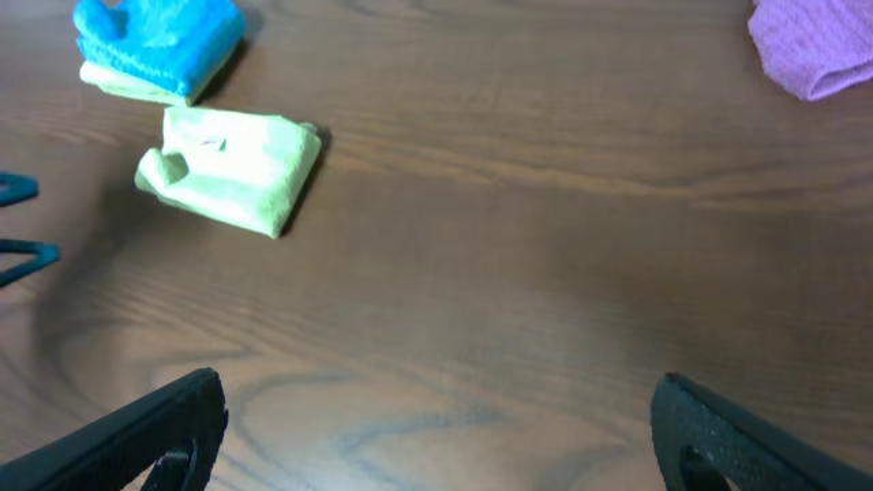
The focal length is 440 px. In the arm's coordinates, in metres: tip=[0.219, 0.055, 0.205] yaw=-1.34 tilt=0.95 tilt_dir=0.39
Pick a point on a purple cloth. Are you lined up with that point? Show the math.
Purple cloth: at (810, 33)
Spot straight below the gripper: (506, 458)
Gap right in the image ≈ 0.263 m
Gap up in the image ≈ 0.298 m
Image right, in the arm's axes = (cos(yaw), sin(yaw)) = (cos(-1.34), sin(-1.34)) = (0.229, -0.973)
Image up, in the arm's axes = (-sin(yaw), cos(yaw)) = (0.973, 0.229)
Move = gap right × image right + gap up × image up = 0.263 × (0.229, -0.973) + 0.298 × (0.973, 0.229) = (0.350, -0.188) m
Goal = tip + move = (0.219, 0.055) + (0.350, -0.188) = (0.569, -0.133) m
Distance to move = √(0.350² + (-0.188)²) = 0.397 m
Lined up (within 0.02 m)? 0.397 ≥ 0.02, so no
